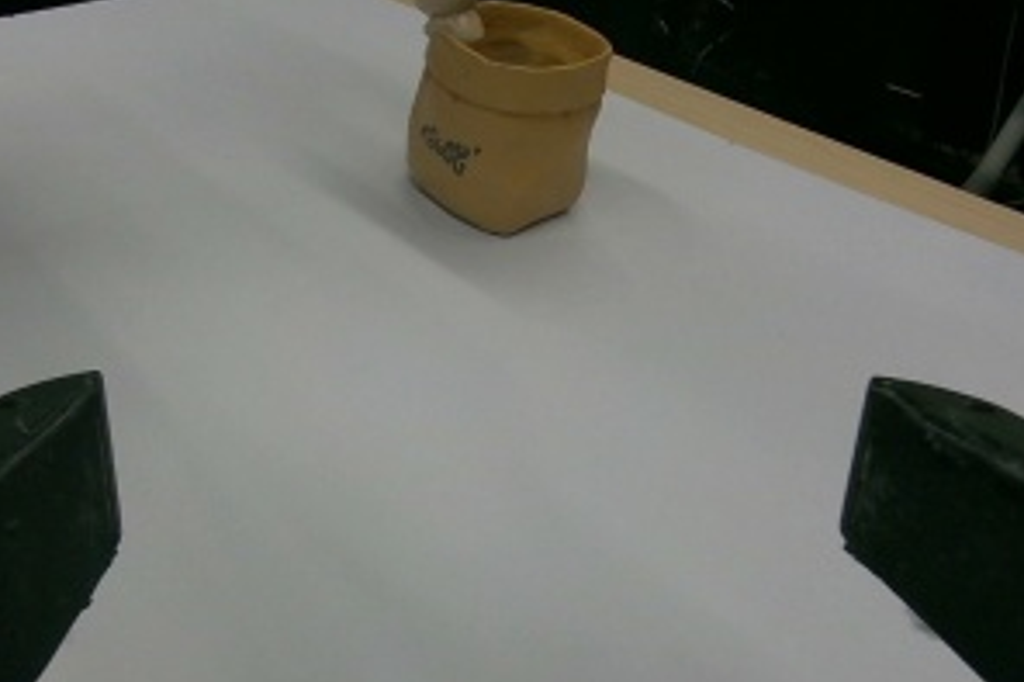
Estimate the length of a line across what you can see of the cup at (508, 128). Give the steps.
Actual size ~ 10.4 cm
Edge pixels: (506, 234), (512, 5)
Apparent size = sqrt((512 - 506)**2 + (234 - 5)**2) = 229 px
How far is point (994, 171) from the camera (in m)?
1.356
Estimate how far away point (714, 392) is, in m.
0.266
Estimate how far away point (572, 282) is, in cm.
31.1
